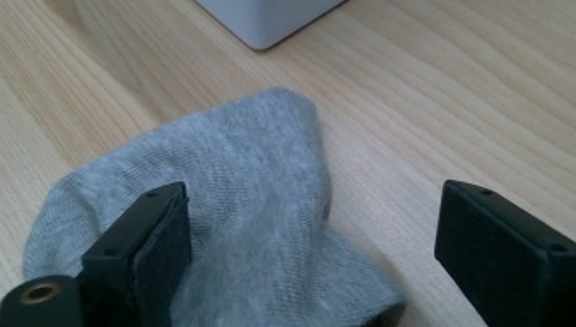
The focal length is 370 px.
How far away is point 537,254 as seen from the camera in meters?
0.060

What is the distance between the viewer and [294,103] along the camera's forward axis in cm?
13.5

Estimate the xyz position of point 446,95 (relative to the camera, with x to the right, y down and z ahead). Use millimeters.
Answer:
(64, -27, 151)

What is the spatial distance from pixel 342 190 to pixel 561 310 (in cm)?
7.5

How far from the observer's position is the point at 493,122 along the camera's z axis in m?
0.145

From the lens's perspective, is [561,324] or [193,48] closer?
[561,324]

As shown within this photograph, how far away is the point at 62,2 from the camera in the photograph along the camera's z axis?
173 mm

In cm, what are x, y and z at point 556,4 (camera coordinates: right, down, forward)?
(12.5, -7.4, 17.7)

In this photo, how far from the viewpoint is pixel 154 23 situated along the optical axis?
0.167 m

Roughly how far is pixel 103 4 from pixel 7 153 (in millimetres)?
81

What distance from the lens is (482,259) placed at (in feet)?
0.244

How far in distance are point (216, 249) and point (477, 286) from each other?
0.064 meters

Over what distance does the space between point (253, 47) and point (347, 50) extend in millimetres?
40

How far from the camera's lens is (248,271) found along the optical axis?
9.4cm

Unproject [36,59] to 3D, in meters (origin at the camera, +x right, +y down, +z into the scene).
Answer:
(-0.107, -0.044, 0.157)

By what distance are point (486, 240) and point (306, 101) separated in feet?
0.273

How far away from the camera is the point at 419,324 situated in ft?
0.362

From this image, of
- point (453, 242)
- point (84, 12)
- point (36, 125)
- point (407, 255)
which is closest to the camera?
point (453, 242)

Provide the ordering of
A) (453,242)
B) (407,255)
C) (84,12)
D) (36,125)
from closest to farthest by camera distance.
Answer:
(453,242) → (407,255) → (36,125) → (84,12)

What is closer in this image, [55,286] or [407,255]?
[55,286]

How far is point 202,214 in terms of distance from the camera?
0.110 m

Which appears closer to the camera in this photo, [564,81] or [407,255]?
[407,255]

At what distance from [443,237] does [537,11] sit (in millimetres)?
146
